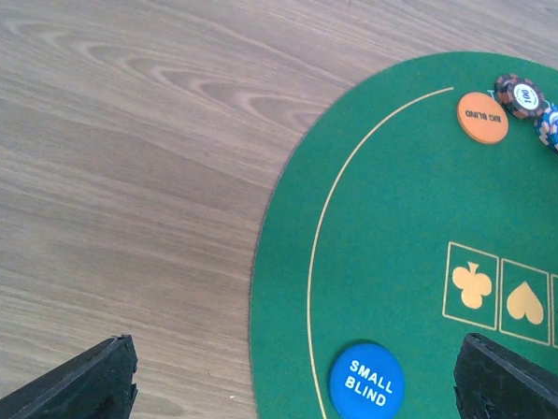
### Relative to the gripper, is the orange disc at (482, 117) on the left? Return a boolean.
false

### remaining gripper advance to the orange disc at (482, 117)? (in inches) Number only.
9.9

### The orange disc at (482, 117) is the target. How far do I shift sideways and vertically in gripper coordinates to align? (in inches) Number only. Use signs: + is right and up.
(6.4, 0.9)

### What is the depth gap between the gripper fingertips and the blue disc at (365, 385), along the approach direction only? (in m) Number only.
0.088

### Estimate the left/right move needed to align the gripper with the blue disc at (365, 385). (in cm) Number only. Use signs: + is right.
4.5

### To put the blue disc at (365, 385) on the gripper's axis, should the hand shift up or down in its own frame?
down

